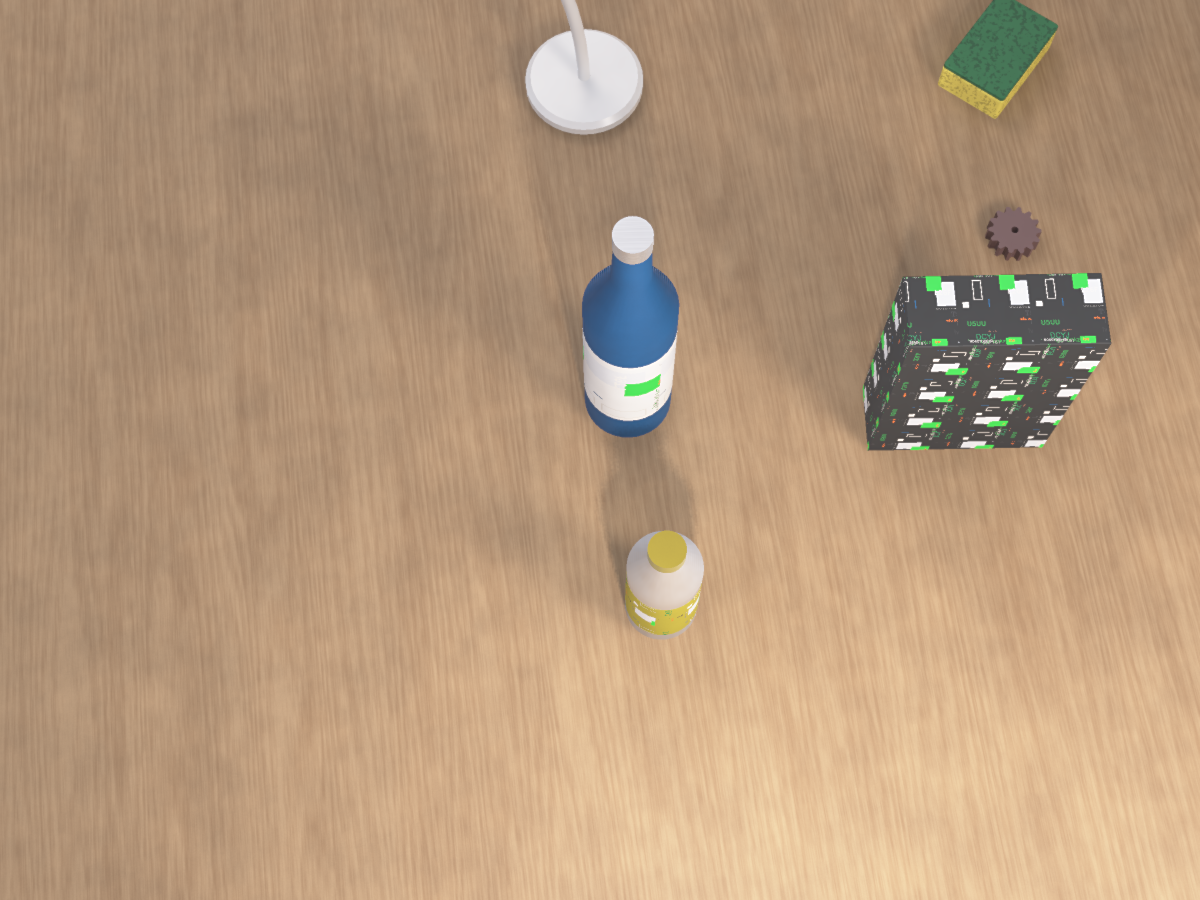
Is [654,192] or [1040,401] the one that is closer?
[1040,401]

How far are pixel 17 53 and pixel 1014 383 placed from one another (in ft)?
3.24

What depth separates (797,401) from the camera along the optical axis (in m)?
1.49

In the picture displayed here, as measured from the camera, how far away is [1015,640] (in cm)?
141.4

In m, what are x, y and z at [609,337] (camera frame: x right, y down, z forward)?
(0.007, -0.086, 1.302)

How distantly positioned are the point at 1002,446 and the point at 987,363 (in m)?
0.19

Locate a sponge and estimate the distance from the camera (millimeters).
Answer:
(997, 55), 1576 millimeters

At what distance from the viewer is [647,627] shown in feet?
4.55

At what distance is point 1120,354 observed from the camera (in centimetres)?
150.7

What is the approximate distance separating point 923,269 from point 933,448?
0.576 ft

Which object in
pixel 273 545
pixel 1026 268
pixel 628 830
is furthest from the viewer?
pixel 1026 268

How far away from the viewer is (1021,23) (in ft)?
5.21

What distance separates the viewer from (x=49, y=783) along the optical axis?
137.4cm

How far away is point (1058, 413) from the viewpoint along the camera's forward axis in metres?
1.40

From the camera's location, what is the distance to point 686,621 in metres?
1.39

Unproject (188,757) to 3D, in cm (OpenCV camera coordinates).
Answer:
(-33.5, 25.1, 138.1)

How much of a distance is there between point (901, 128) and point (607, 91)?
0.913ft
